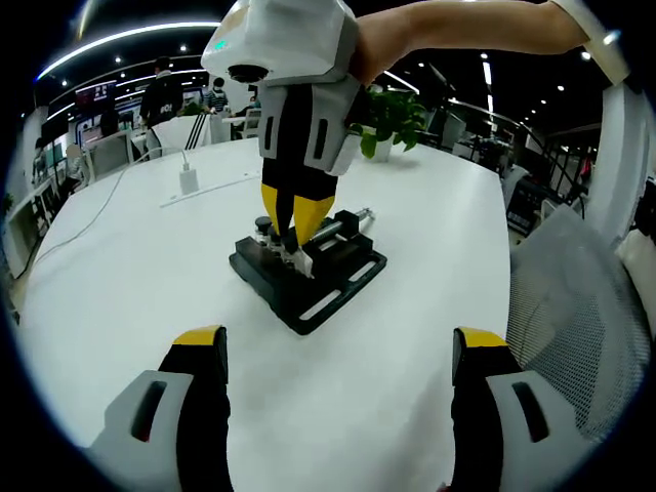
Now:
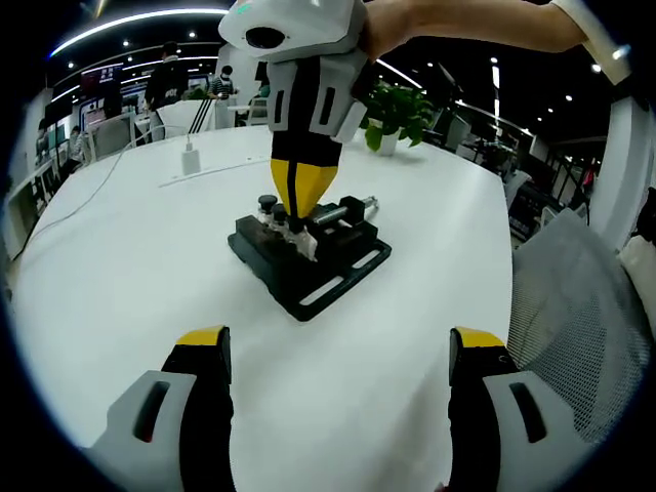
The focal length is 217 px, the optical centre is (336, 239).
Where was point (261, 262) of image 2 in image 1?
[262, 282]
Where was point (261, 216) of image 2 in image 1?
[259, 237]
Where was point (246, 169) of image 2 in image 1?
[243, 185]
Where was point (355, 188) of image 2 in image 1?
[350, 199]
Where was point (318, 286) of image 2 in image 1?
[316, 301]
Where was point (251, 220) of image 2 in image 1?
[250, 242]
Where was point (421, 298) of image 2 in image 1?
[418, 307]
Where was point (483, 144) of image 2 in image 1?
[479, 140]
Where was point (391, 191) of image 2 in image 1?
[386, 199]
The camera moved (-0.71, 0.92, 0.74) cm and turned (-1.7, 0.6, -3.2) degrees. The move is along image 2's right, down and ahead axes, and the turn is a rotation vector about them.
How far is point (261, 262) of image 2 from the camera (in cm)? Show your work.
Same point in image 1: (262, 282)
Lens distortion: small
Corrected for the turn = (262, 282) rotated by (1.7, -0.6, 3.2) degrees = (258, 271)
Disparity in y = 271 − 262 = 9 px, too small to triangulate
Depth by eye ≈ 17.8 cm
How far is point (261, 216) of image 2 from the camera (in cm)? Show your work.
Same point in image 1: (259, 237)
Lens distortion: small
Corrected for the turn = (259, 237) rotated by (1.7, -0.6, 3.2) degrees = (257, 226)
Disparity in y = 226 − 216 = 10 px
Pixels from centre = 226 − 239 = -13 px
Depth = (focal length × move down − pixels from centre × move ahead) ÷ disparity = (217 × 0.92 − (-13) × 0.74) ÷ 10 = (199.64 − (-9.62)) ÷ 10 = 209.26 ÷ 10 = 20.9 cm
